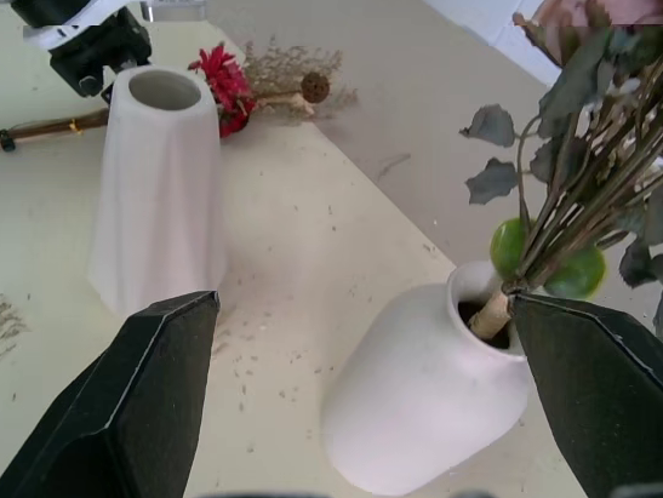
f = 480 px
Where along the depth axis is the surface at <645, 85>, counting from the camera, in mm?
148 millimeters
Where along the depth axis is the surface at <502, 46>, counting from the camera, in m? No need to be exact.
0.70 meters
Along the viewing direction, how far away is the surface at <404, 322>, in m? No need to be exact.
0.21 meters
